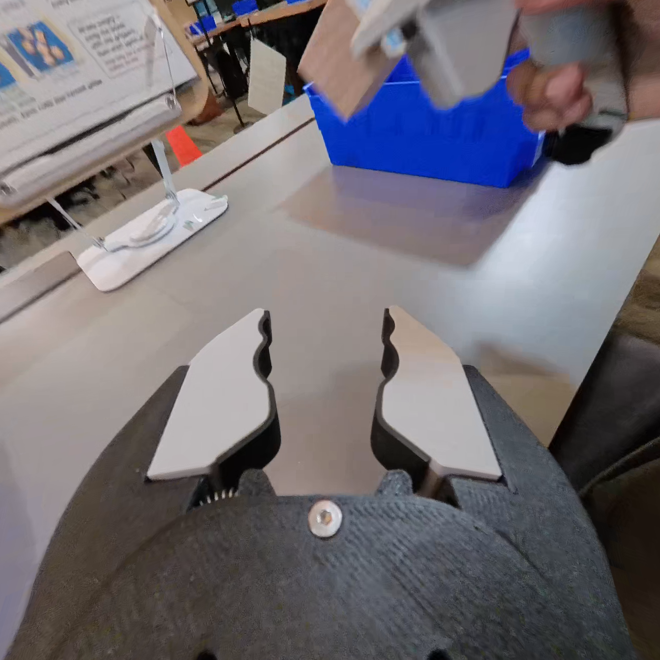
What is the true 3D distance from the point at column 485, row 526 to the table at column 321, row 250? Tell me briefly.
=> Close to 30.4 cm.
Can you tell how far the point at column 485, row 526 is from the camera? Answer in a sentence.
=> I'd estimate 5.3 cm.
please estimate depth for the table at column 321, row 250
Tell me briefly.
=> Roughly 32.4 cm.
Quick one: depth of the point at column 145, row 345? Answer in a sentence.
=> Its depth is about 29.8 cm.
Has the point at column 150, row 244 got more than 20 cm of space between it and the camera? (yes/no)
=> Yes.
The point at column 351, row 318 and the point at column 254, row 48: distance? Tell me briefly.
=> approx 280.3 cm
